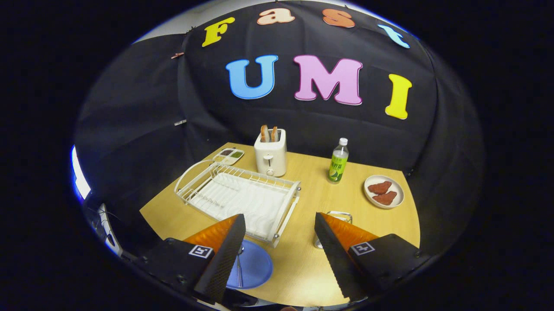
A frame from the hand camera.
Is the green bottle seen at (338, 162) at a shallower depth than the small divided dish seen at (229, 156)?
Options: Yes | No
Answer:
Yes
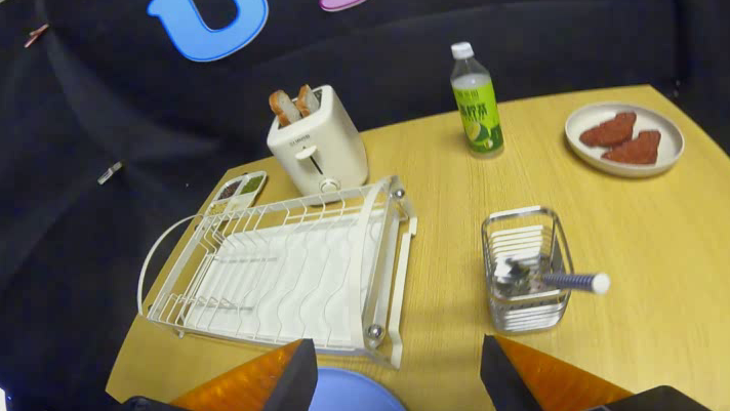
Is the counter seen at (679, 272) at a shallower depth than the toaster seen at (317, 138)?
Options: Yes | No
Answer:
Yes
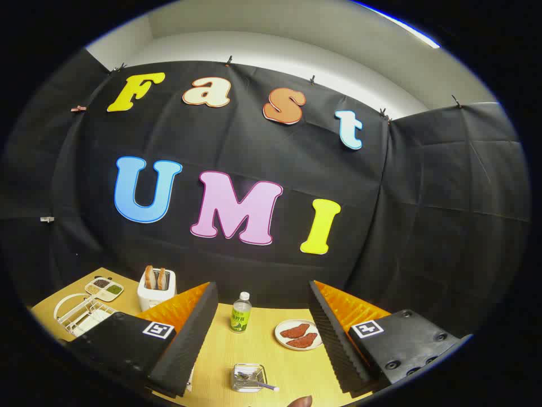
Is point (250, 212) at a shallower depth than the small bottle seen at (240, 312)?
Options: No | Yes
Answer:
No
